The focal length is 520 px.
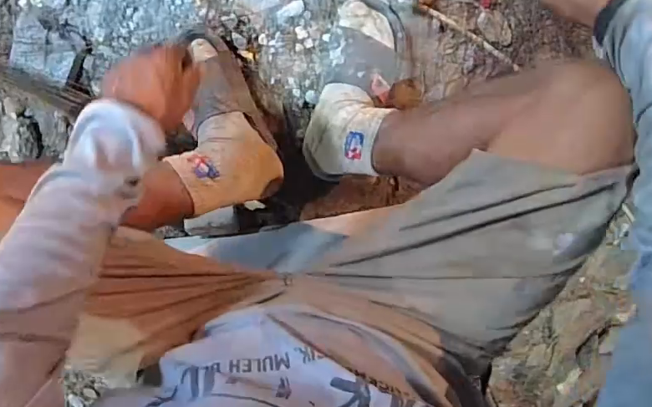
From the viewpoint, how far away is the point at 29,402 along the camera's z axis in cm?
25.0

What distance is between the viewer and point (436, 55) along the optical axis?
0.697 meters

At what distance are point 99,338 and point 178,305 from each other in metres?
0.085

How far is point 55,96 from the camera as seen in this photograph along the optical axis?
0.639 m

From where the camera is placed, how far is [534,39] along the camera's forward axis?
69.6cm

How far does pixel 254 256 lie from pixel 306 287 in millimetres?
259

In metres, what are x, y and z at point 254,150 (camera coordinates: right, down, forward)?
(-0.089, -0.065, 0.628)

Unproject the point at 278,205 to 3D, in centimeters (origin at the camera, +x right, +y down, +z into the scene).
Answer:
(-7.1, 0.3, 76.9)

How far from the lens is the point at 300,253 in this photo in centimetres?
70.4

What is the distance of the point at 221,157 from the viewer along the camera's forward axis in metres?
0.605

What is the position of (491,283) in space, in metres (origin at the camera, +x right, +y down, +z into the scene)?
(0.137, 0.070, 0.407)

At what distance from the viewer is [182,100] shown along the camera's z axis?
0.453m

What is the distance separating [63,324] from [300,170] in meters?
0.476

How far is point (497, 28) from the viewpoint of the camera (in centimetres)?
69.0

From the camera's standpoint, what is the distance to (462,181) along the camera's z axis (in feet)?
1.459
